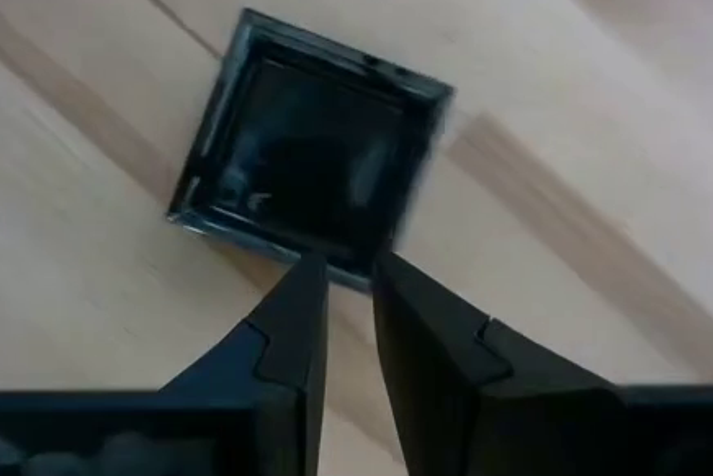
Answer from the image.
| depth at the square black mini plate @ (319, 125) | 15.1 cm |
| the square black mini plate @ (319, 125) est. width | 6.2 cm |
